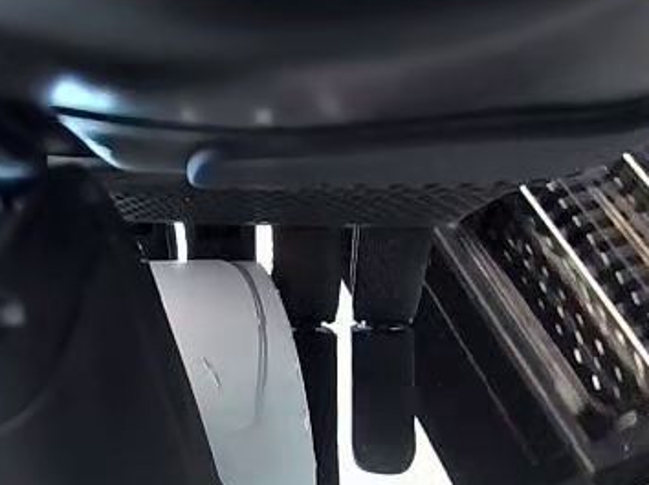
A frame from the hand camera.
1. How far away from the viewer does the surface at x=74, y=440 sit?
5.4 cm
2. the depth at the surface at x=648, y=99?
6.2 cm
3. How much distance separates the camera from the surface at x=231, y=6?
4.7 cm
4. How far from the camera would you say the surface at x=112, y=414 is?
5.9 cm
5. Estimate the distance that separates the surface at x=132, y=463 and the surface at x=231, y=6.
5.1 cm
